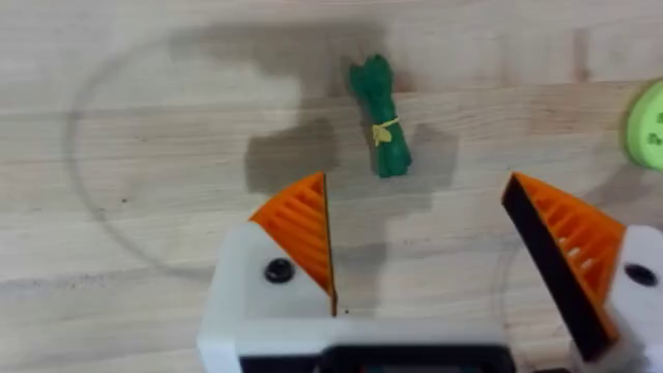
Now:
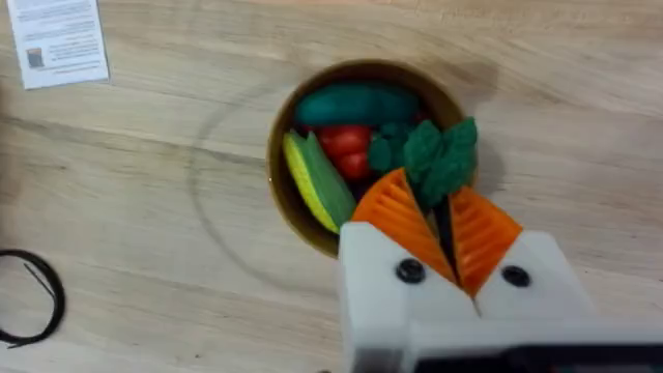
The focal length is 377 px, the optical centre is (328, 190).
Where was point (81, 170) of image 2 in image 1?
out of view
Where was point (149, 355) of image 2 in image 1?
[63, 192]
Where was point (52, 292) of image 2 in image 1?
out of view
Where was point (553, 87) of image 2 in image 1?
out of view
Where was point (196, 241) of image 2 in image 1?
[77, 34]
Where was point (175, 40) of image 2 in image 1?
out of view
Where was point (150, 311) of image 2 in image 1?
[45, 138]
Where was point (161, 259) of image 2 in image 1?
[36, 67]
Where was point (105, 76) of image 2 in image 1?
out of view
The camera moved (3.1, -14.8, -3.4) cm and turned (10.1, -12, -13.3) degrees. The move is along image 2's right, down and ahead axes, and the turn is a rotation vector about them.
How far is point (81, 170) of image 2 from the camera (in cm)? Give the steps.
Match in image 1: out of view, so can't triangulate
Estimated depth ≈ 38.3 cm
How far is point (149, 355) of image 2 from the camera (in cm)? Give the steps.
Match in image 1: (63, 192)
Lens distortion: small
Corrected for the turn = (63, 192) rotated by (-10.1, 12, 13.3) degrees = (165, 208)
Disparity in y = 208 - 355 = -147 px
Pixels from centre = 208 - 190 = 18 px
Depth = (focal length * move down - pixels from centre * move ahead) / disparity = (377 * (-14.8) - 18 * (-3.4)) / (-147) = (-5579.6 - (-61.2)) / (-147) = -5518.4 / (-147) = 37.5 cm
